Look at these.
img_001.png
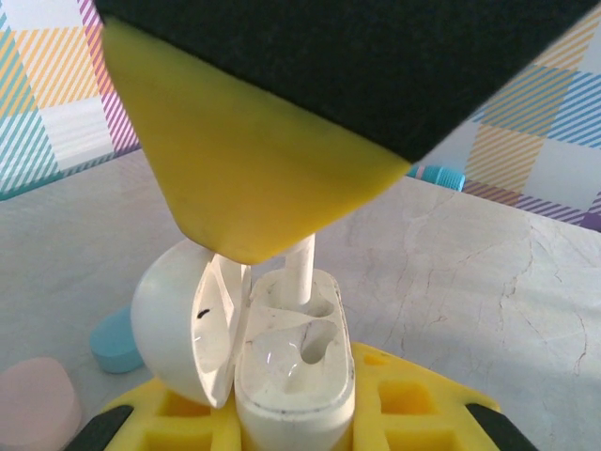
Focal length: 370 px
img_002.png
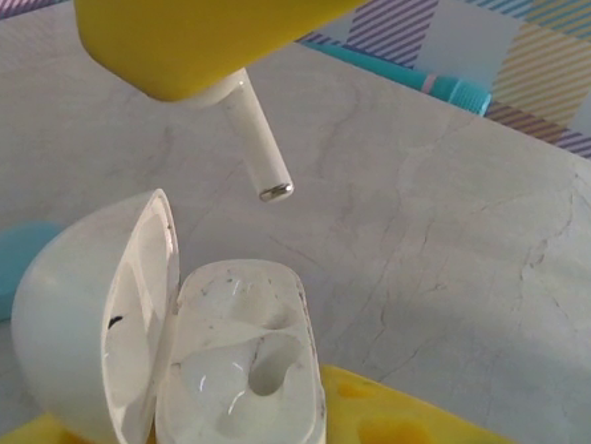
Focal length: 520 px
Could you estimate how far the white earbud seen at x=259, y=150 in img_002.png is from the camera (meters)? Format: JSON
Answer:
{"result_m": 0.082}
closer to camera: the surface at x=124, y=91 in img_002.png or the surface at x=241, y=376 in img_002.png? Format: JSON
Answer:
{"result": "surface at x=241, y=376 in img_002.png"}
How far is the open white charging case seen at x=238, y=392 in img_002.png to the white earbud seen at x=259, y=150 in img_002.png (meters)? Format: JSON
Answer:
{"result_m": 0.037}
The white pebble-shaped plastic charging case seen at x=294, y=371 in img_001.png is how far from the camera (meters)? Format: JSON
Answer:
{"result_m": 0.061}
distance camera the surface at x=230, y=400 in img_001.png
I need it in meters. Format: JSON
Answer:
{"result_m": 0.062}
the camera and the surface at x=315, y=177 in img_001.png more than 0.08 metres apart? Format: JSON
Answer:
{"result": false}
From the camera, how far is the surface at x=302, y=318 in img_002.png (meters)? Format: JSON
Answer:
{"result_m": 0.077}
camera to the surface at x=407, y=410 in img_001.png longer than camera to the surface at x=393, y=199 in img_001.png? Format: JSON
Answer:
{"result": false}
